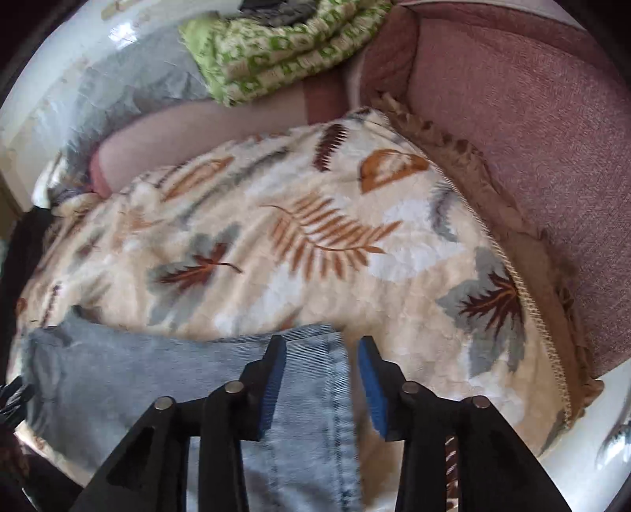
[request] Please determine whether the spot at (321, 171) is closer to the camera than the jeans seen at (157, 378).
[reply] No.
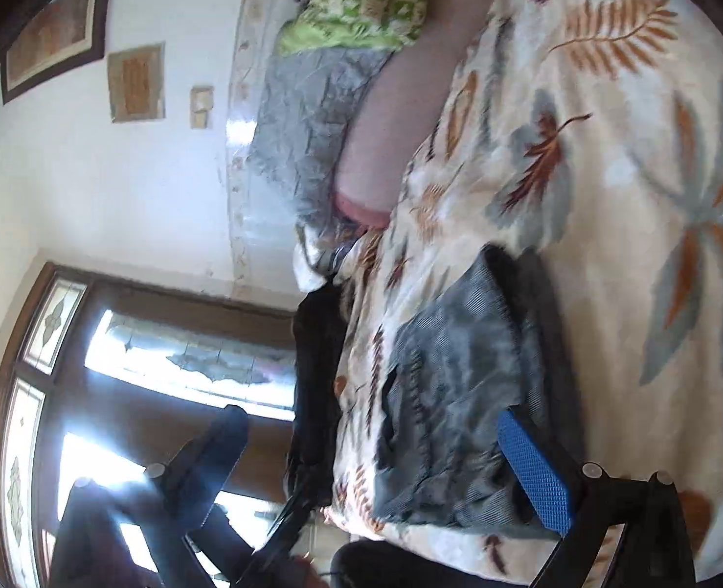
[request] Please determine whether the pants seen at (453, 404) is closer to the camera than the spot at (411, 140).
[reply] Yes.
